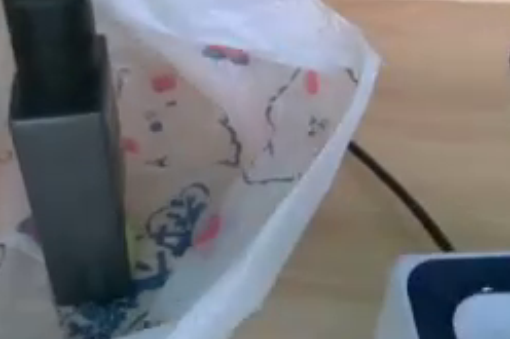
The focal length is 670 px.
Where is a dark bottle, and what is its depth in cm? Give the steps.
Position in the image: (60, 101)
Opposite edges: (14, 137), (115, 123)
Size in the image = √((115 - 14)² + (137 - 123)²) = 102 px
Physical size ≈ 3.5 cm
Distance from the camera = focal length · physical size / size in the image = 670 · 3.5 / 102 = 23.0 cm
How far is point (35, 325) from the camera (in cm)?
29.1
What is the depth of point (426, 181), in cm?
35.5
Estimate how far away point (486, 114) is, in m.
0.396
